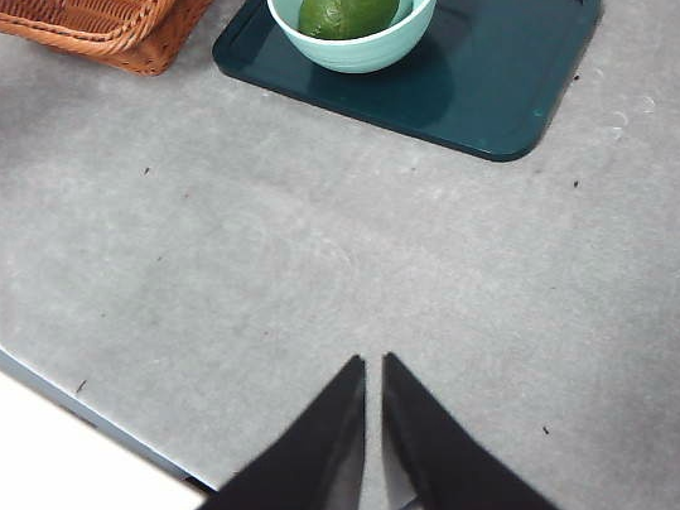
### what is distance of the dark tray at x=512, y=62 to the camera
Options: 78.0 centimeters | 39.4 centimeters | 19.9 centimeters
39.4 centimeters

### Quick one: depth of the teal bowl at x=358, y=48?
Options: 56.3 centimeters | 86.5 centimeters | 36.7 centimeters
36.7 centimeters

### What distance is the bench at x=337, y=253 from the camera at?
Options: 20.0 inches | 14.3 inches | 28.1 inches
14.3 inches

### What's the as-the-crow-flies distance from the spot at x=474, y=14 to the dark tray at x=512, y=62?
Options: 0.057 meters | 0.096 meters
0.057 meters

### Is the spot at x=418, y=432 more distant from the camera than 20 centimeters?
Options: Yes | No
No

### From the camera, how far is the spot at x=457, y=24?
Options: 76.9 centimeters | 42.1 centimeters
42.1 centimeters

